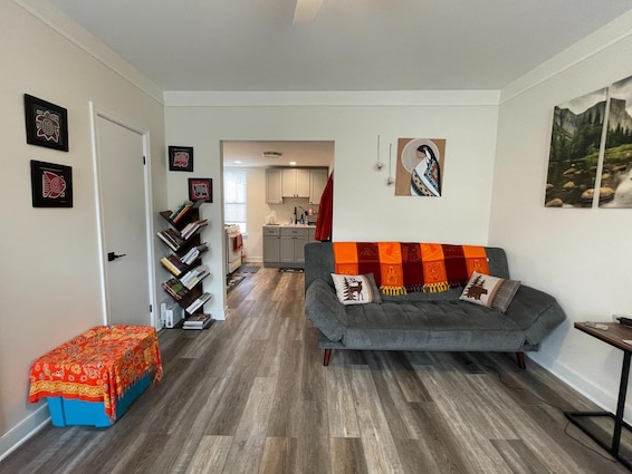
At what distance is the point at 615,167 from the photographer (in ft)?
6.29

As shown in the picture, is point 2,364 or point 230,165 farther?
point 230,165

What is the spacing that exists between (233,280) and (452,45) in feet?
14.7

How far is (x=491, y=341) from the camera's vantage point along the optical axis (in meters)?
2.25

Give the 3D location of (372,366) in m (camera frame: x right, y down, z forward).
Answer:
(0.47, 1.09, 2.45)

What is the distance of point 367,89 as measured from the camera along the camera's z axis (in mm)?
3047

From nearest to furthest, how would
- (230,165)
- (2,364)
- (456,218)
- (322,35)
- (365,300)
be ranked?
1. (2,364)
2. (322,35)
3. (365,300)
4. (456,218)
5. (230,165)

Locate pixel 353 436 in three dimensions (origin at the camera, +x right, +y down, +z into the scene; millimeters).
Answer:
(213, 1144, 1667)

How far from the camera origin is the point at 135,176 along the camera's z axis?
2667 millimetres

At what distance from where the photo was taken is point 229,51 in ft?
7.52

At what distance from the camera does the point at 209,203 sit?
3.26 meters

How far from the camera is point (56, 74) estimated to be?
1.80 meters

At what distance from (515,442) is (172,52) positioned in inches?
138

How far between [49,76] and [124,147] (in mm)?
785

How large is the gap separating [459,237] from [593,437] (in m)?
1.95

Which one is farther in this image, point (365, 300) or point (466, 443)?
point (365, 300)

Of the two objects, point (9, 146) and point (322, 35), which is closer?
point (9, 146)

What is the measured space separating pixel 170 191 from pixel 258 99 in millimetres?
1394

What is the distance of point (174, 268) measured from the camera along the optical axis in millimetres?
2947

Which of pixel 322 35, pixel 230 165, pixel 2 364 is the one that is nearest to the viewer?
pixel 2 364

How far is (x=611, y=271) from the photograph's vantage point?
1941 mm

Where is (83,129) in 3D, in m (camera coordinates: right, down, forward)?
(-1.62, -0.74, 2.01)

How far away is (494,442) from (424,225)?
2.06m
